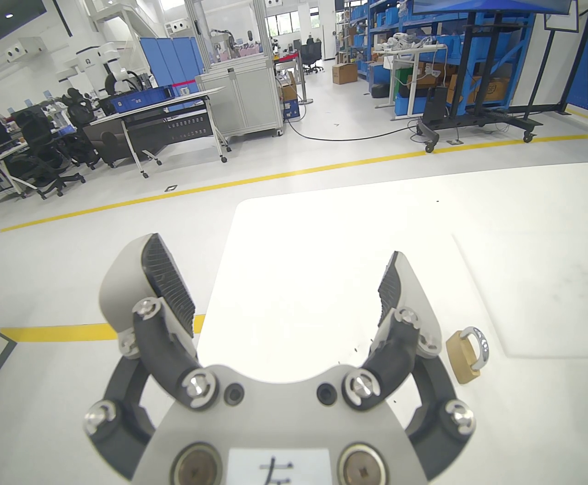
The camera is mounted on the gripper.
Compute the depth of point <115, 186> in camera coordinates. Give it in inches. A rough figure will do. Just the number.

110

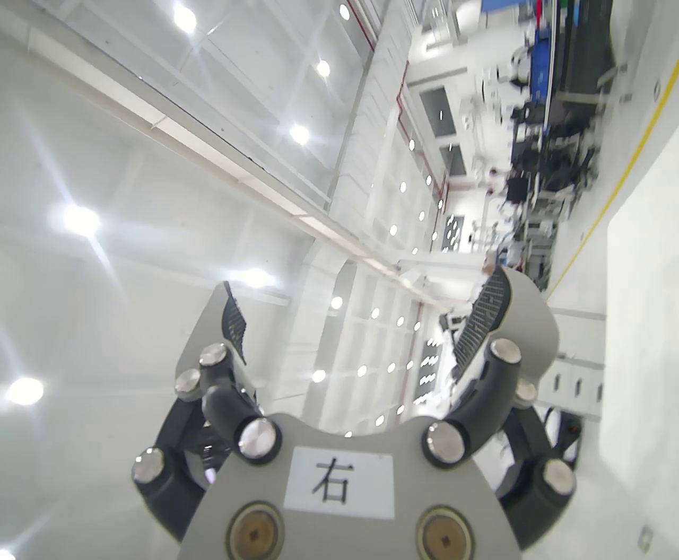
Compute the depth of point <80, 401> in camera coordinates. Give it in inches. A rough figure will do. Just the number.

83

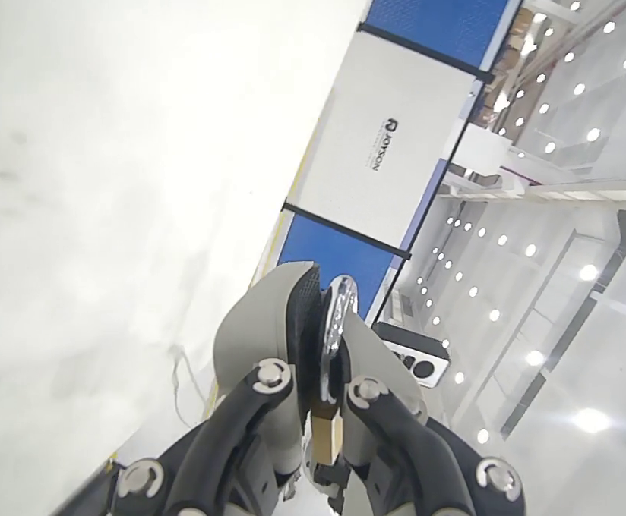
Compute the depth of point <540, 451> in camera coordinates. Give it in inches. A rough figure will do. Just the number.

300

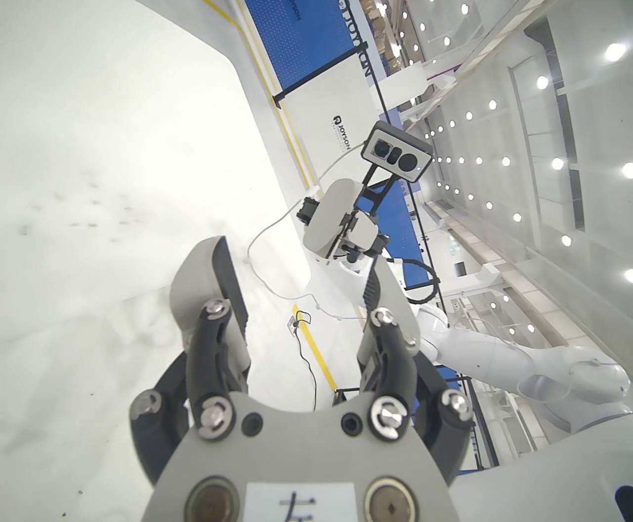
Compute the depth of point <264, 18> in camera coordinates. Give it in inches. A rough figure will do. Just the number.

94

